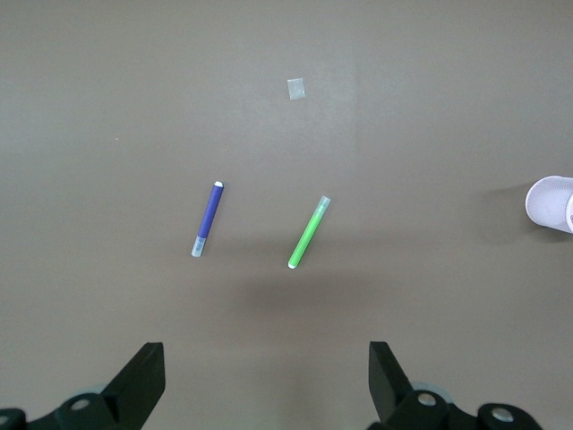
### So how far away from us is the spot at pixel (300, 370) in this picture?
620 mm

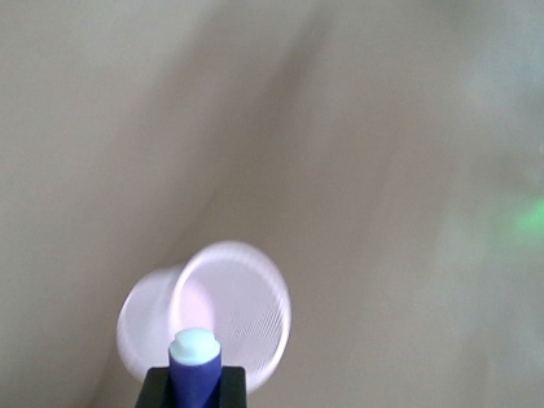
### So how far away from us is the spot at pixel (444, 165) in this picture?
693 mm

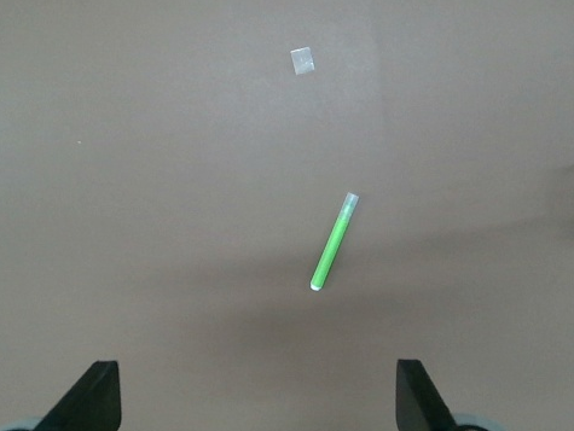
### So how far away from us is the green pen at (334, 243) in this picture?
590 mm

